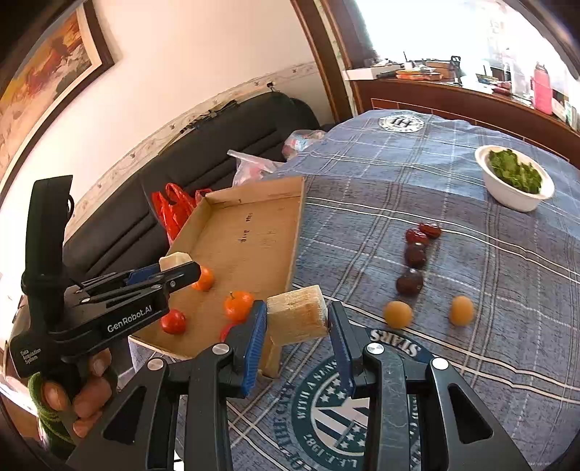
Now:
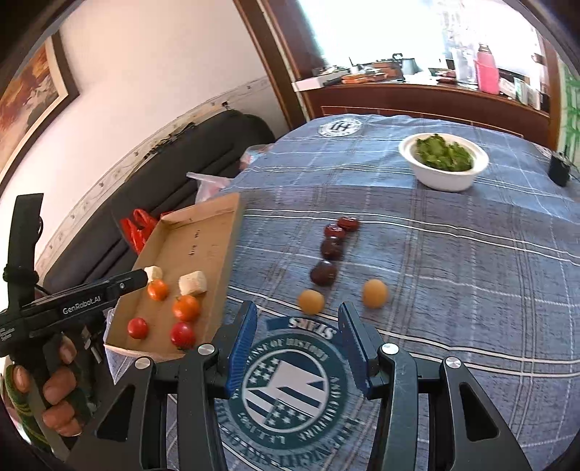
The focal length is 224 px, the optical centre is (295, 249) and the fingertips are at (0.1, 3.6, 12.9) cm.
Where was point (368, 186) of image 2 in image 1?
[445, 192]
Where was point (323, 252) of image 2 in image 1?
[407, 259]
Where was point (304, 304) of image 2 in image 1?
[391, 316]
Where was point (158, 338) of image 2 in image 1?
[200, 338]
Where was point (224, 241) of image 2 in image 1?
[284, 229]
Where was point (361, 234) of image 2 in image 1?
[441, 243]
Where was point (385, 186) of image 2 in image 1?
[460, 195]
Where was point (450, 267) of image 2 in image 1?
[521, 290]
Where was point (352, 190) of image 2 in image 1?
[427, 193]
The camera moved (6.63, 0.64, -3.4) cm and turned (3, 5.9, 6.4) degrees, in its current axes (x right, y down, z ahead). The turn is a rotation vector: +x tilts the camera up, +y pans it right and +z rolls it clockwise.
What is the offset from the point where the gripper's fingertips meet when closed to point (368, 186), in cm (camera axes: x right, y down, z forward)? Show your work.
In image 1: (445, 192)
Lens distortion: too large to triangulate
Depth ≈ 31.5 cm
Right of the camera ≈ 11.0 cm
Down from the camera ≈ -9.4 cm
From the fingertips = (right, down, depth) - fingertips = (11.0, -9.4, 31.5) - (0.1, 3.6, 12.9) = (10.9, -13.0, 18.6) cm
Between the fingers? no
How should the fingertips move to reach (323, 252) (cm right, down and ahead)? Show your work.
In image 1: (407, 259)
Lens distortion: too large to triangulate
Depth ≈ 26.4 cm
Right of the camera = (x - centre x) * depth / focal length = (323 - 295) * 26.4 / 224 = 3.3 cm
Down from the camera = (y - centre y) * depth / focal length = (252 - 249) * 26.4 / 224 = 0.4 cm
From the fingertips = (right, down, depth) - fingertips = (3.3, 0.4, 26.4) - (0.1, 3.6, 12.9) = (3.2, -3.2, 13.5) cm
Between the fingers? no
